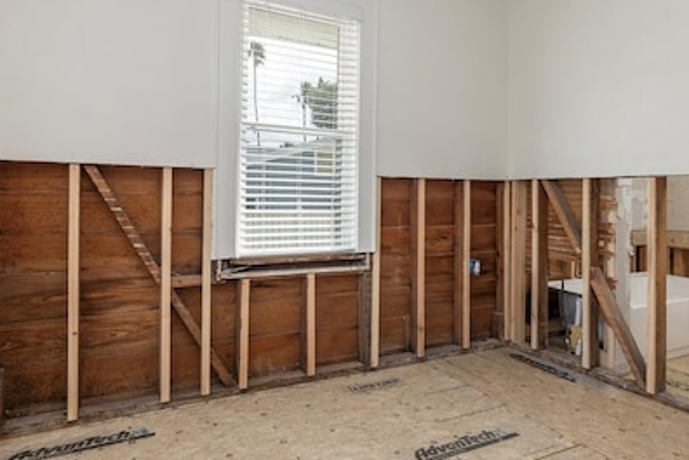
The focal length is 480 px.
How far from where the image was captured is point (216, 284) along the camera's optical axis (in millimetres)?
3084

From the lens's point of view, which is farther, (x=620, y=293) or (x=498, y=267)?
(x=498, y=267)

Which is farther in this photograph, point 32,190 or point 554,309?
point 554,309

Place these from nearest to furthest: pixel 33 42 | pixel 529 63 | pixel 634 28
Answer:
pixel 33 42 → pixel 634 28 → pixel 529 63

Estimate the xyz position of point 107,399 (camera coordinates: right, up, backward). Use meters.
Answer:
(-1.36, -0.97, -2.90)

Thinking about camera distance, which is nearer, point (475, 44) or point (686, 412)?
point (686, 412)

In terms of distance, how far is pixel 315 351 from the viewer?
3.46 metres

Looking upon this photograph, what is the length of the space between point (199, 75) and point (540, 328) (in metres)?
3.15

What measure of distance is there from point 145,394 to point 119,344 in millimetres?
349

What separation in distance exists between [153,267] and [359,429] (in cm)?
148

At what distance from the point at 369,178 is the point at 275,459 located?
6.20 ft

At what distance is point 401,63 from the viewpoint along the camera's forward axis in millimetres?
3521

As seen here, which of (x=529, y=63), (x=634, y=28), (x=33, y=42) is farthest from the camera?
(x=529, y=63)

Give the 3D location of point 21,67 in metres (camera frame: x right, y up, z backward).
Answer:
(-1.66, 0.85, -2.51)

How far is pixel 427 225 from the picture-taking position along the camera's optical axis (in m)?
3.79

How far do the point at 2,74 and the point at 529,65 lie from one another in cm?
358

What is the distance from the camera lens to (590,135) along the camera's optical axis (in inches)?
132

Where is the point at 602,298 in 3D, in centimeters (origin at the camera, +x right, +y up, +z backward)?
(181, -47, -330)

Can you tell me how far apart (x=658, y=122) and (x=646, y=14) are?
2.34 ft

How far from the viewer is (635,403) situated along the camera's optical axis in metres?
2.90

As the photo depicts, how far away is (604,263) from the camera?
338 cm

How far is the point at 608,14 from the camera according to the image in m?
3.19

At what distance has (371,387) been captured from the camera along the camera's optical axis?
3193 mm
